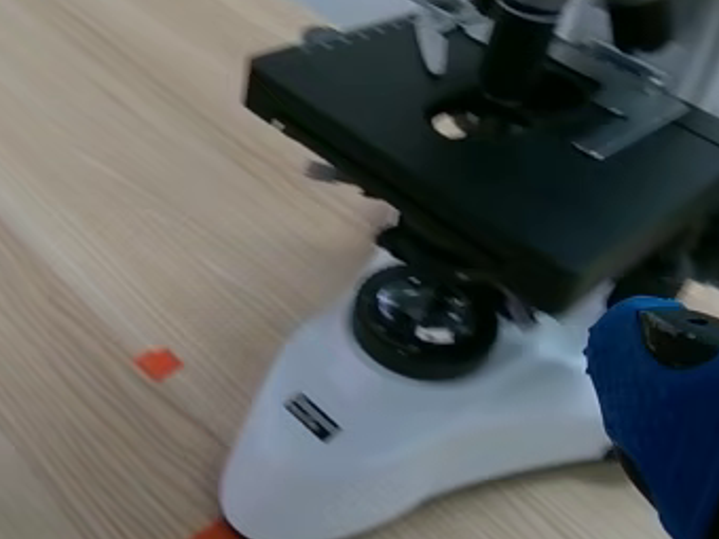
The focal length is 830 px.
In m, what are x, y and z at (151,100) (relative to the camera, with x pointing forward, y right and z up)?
(0.623, -0.157, 0.127)

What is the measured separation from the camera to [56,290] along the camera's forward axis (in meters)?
0.451

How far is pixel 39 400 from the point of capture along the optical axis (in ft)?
1.284

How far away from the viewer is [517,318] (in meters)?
0.373

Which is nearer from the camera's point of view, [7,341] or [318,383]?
[318,383]

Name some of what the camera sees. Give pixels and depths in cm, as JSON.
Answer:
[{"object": "microscope", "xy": [489, 330], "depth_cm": 35.7}]

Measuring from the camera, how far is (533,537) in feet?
1.265

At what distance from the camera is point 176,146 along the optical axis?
580 millimetres

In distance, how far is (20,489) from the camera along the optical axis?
0.352 metres

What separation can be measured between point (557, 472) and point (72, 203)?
0.327m

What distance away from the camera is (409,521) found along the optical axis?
0.380 metres

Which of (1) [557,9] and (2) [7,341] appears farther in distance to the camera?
(2) [7,341]

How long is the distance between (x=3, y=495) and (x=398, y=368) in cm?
18.0

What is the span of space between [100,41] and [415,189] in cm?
50.7

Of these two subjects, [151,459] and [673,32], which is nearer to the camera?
[673,32]

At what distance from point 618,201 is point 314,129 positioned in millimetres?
101

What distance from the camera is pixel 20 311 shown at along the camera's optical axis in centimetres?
43.3

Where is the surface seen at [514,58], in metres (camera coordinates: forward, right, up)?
(0.280, 0.051, 0.070)
